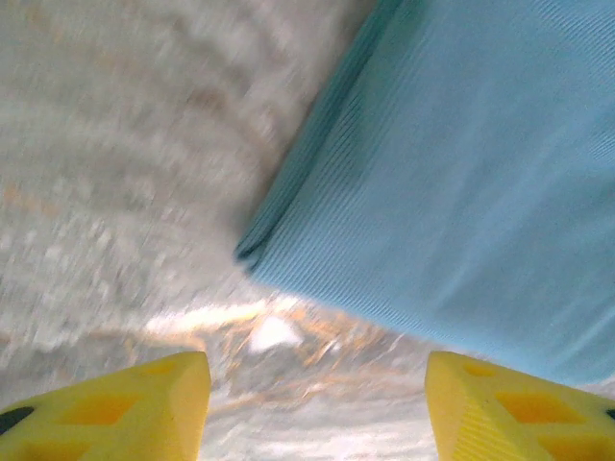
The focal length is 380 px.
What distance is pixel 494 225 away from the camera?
0.143 m

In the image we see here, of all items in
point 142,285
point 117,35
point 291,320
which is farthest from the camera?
point 291,320

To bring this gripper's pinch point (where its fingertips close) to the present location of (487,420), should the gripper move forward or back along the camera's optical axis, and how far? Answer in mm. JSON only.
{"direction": "back", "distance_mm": 32}

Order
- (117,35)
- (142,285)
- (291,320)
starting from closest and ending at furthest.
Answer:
(117,35), (142,285), (291,320)

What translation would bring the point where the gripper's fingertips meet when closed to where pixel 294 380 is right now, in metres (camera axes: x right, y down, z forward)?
(-0.009, 0.030, 0.071)

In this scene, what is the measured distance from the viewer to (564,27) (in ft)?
0.402

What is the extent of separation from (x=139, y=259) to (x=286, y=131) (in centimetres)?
6.5

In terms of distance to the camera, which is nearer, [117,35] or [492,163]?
[117,35]

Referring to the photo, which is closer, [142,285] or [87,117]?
[87,117]

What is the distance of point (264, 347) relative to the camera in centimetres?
15.2

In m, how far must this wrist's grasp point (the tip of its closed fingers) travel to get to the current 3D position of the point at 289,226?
0.046

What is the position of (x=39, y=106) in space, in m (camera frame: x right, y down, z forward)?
(-0.074, -0.034, 0.102)

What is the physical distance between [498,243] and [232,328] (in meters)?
0.109

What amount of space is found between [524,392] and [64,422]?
0.080 meters

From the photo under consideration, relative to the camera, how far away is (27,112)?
0.333 feet

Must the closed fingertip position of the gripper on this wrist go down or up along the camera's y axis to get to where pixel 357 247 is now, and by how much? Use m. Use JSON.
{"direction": "up", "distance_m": 0.030}

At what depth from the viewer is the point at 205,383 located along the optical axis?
0.296 ft

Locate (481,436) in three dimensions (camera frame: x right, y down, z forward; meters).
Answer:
(0.029, 0.035, 0.063)

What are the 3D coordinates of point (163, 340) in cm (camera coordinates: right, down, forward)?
(-5.5, 4.1, 13.9)

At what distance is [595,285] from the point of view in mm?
171

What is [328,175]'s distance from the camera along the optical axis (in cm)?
11.6

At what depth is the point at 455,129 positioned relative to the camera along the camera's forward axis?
12.3 cm

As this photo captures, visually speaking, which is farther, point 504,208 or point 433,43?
point 504,208

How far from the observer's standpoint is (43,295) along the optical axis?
4.79 inches

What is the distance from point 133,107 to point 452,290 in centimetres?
12.6

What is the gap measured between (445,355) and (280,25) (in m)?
0.100
